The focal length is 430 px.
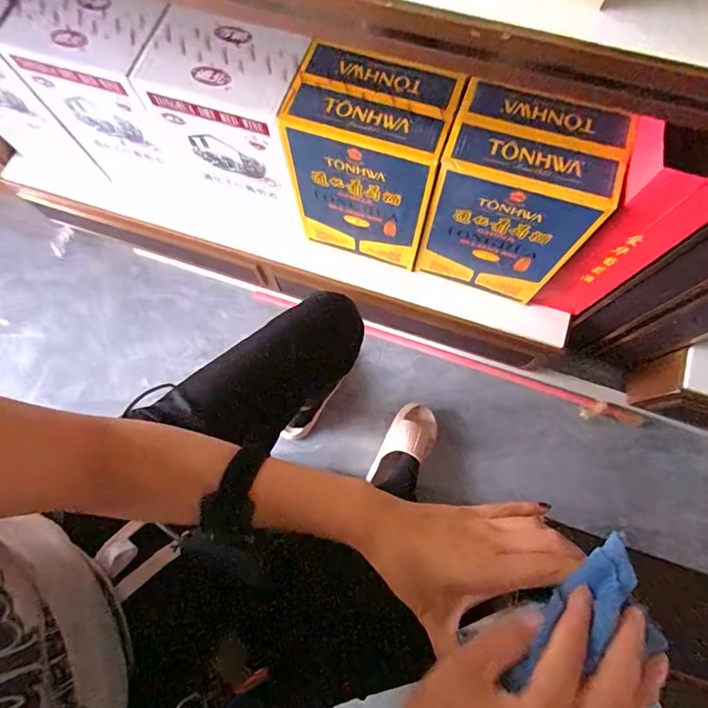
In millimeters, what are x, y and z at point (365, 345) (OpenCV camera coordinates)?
(28, -19, 1028)

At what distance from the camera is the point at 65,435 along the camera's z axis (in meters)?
0.263

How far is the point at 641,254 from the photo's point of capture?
25.21 inches

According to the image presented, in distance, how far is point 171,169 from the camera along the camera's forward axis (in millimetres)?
821

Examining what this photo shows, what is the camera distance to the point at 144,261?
1.095 meters

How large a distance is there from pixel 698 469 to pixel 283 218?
106.7 cm

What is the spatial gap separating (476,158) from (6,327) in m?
1.179

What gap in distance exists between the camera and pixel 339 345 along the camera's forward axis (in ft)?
2.108

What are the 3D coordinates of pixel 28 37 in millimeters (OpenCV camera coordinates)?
(-483, -468, 632)

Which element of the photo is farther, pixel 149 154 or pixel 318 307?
pixel 149 154

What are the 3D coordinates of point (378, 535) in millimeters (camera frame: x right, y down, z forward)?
(17, 126, 296)

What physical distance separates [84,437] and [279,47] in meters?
0.613

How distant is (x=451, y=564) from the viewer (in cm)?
28.1

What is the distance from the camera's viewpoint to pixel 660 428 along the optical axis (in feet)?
3.222

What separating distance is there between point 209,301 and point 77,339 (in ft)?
1.145

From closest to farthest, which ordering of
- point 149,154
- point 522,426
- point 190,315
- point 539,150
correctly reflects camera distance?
point 539,150 < point 149,154 < point 522,426 < point 190,315

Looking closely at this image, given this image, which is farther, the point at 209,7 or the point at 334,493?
the point at 209,7

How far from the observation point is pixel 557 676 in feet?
0.703

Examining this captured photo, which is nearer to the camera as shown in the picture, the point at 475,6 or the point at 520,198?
the point at 475,6

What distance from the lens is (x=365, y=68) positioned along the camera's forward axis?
2.018 ft

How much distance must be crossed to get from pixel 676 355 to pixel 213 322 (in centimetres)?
105.6

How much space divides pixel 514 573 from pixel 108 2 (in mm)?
891

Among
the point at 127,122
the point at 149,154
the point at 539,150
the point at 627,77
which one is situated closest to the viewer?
the point at 627,77
